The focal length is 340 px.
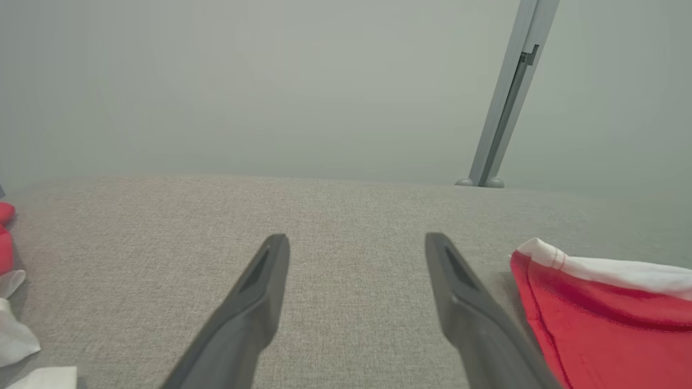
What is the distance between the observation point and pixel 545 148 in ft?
2.28

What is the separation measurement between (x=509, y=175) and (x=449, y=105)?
8.74 inches

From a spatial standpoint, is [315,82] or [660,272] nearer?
[660,272]

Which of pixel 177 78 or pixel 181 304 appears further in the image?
pixel 177 78

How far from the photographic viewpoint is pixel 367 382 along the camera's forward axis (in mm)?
174

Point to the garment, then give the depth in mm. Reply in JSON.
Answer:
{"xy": [672, 351], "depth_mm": 175}

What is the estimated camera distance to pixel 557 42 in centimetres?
59.7

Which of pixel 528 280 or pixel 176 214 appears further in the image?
pixel 176 214

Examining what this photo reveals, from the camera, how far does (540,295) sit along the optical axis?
0.694 feet

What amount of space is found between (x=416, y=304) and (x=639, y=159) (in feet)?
2.54

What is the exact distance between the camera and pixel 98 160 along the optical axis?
0.66m

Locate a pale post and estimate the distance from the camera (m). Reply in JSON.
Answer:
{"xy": [512, 85], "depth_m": 0.635}

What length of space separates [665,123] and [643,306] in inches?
27.39

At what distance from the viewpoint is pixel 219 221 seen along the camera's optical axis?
299mm

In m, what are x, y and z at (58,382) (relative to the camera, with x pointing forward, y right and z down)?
(0.143, -0.124, 0.081)

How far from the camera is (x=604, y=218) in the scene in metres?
0.35

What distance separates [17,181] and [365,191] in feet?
2.38

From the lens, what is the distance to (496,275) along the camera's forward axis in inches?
9.82

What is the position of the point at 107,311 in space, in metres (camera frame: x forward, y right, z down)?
(0.207, -0.144, 0.071)
